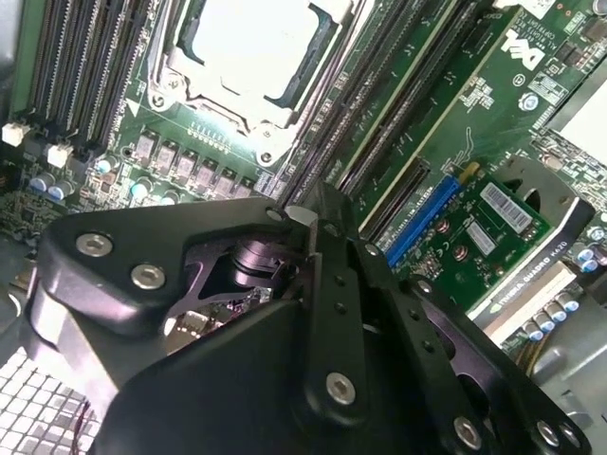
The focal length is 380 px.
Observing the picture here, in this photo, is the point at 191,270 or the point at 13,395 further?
the point at 13,395

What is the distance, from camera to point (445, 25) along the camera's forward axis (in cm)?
15.4

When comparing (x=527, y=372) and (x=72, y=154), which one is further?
(x=527, y=372)

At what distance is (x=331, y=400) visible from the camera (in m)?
0.062

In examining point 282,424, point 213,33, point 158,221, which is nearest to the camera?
point 282,424

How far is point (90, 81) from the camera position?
0.548ft

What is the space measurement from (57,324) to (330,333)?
53 millimetres

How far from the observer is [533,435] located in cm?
7.9

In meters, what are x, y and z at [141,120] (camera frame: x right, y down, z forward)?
(-0.077, -0.050, 0.179)

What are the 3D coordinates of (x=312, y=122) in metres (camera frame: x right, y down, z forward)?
(0.005, -0.048, 0.177)

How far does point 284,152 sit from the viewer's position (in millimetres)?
184

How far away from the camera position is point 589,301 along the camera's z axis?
0.219m

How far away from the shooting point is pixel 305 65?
0.161 meters

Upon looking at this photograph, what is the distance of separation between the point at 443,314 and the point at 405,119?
96 mm

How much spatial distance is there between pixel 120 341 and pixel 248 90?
0.414ft

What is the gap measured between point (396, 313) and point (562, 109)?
0.142 m

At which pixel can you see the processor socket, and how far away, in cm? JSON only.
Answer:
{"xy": [251, 57], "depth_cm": 15.8}

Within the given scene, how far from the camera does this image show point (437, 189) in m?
0.191
